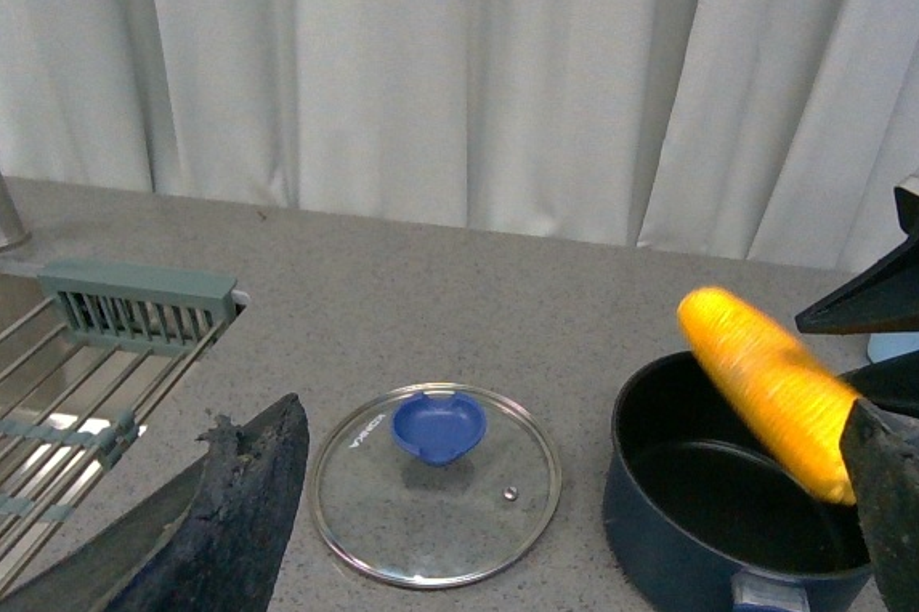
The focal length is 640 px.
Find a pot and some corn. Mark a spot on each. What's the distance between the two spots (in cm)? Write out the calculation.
Pot: pixel (720, 524), depth ≈ 41.7 cm
Corn: pixel (777, 386), depth ≈ 26.2 cm
Difference across the image ≈ 11.5 cm
Depth difference = 41.7 - 26.2 = 15.5 cm
Straight-line distance = sqrt(difference across the image^2 + depth difference^2) = sqrt(11.5^2 + 15.5^2) = 19.3 cm
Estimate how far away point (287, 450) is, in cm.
9.0
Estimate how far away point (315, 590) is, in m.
0.368
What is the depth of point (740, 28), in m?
0.584
